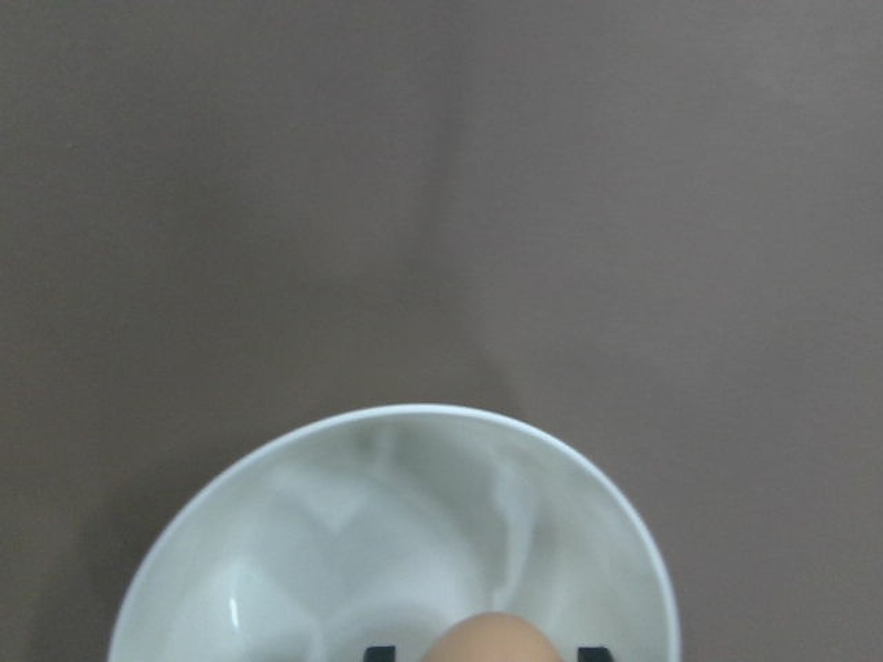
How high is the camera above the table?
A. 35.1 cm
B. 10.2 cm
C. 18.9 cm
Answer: C
